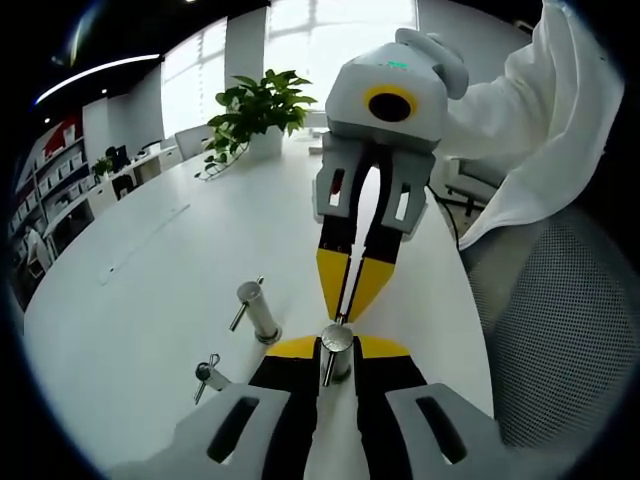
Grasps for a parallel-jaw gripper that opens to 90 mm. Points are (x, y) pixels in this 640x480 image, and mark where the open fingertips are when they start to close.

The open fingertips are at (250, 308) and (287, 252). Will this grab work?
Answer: No

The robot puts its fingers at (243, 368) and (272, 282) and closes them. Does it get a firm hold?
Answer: Yes

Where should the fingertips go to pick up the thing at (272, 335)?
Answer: [[238, 305], [281, 323]]

